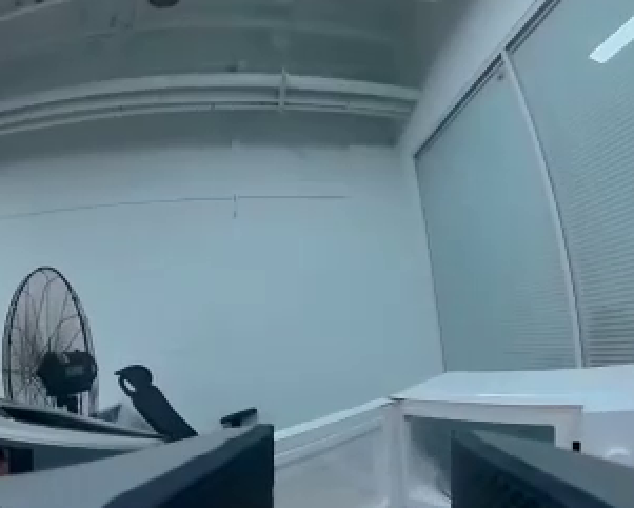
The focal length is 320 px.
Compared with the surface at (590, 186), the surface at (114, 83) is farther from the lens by 0.88 m.
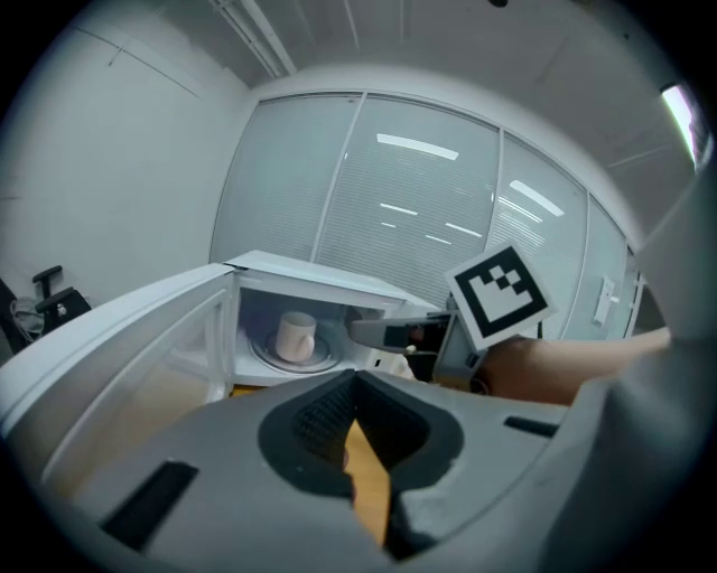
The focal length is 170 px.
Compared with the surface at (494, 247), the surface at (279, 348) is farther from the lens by 0.23 m.
